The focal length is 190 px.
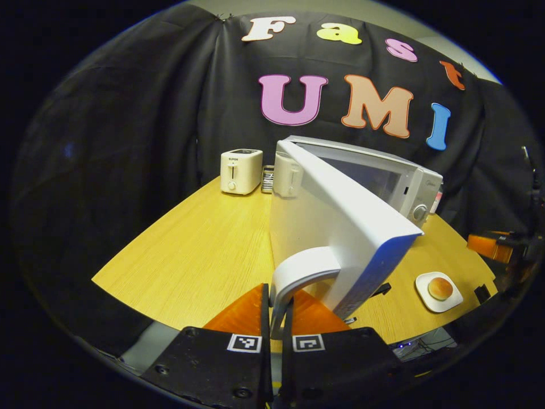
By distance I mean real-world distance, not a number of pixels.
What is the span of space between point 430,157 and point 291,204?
2.983 feet

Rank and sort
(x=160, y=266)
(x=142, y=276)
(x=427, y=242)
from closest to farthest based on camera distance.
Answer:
(x=142, y=276)
(x=160, y=266)
(x=427, y=242)

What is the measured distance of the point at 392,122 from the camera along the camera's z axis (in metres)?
0.610

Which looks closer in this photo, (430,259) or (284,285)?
(284,285)

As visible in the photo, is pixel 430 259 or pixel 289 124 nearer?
pixel 430 259

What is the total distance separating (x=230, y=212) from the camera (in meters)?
0.516

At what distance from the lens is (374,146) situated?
0.688 meters

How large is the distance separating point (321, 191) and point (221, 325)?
125mm

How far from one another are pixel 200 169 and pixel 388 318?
0.955 m

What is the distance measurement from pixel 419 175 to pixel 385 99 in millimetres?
553

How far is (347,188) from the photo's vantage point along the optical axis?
12.1cm

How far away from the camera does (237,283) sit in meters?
0.283

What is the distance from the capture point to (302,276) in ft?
0.319

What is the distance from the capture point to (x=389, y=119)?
23.83 inches

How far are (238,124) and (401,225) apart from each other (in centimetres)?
82.9

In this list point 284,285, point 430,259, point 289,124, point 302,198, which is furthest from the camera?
point 289,124

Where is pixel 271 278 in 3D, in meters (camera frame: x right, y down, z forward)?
(-0.003, 0.152, 0.306)

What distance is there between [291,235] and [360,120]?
0.722 m

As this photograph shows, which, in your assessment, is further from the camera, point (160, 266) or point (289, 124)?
point (289, 124)

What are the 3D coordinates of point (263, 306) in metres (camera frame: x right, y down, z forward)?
(-0.007, 0.075, 0.101)

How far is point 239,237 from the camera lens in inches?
16.26

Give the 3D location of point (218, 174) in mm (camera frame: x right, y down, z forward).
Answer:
(-264, -170, 856)

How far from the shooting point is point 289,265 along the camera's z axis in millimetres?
108
